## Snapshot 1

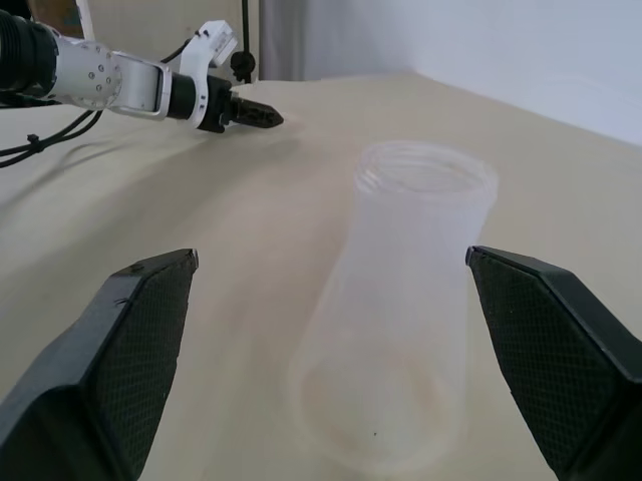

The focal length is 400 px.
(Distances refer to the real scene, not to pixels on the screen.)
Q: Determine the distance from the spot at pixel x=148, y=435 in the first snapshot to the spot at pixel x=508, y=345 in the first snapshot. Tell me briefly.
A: Just about 0.073 m.
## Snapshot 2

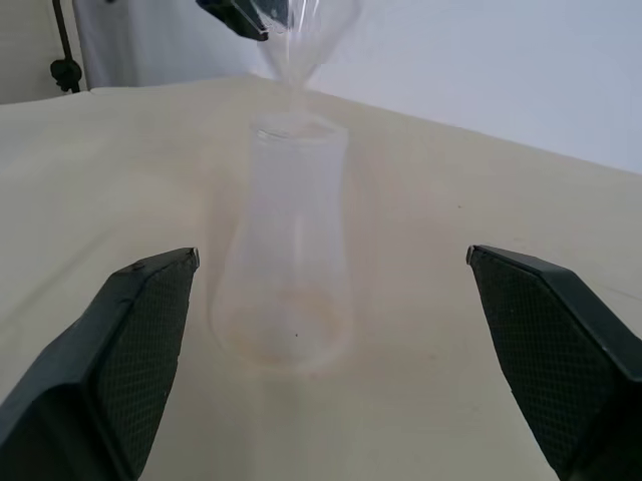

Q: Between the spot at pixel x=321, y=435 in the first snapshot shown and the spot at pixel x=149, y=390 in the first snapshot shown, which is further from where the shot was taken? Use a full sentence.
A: The spot at pixel x=321, y=435 in the first snapshot shown, it's more distant.
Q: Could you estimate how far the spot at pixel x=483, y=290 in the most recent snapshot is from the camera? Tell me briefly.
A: Estimated at 0.094 m.
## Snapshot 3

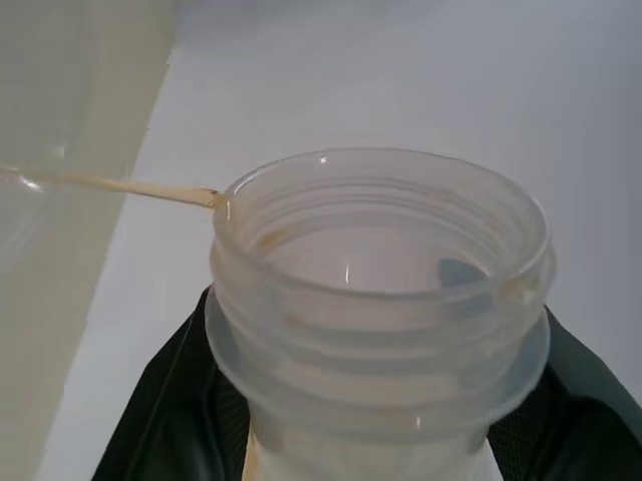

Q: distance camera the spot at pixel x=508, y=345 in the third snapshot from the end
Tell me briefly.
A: Its depth is about 0.083 m.
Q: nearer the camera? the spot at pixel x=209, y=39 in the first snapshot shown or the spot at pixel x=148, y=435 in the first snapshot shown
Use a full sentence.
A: The closer one is the spot at pixel x=148, y=435 in the first snapshot shown.
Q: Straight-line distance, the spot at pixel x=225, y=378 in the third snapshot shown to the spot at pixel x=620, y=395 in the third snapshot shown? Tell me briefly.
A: It comes to 0.066 m.
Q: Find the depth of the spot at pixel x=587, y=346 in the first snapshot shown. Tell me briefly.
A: I'd say 0.060 m.
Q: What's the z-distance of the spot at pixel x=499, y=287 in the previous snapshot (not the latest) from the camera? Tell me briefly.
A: 0.086 m from the camera.
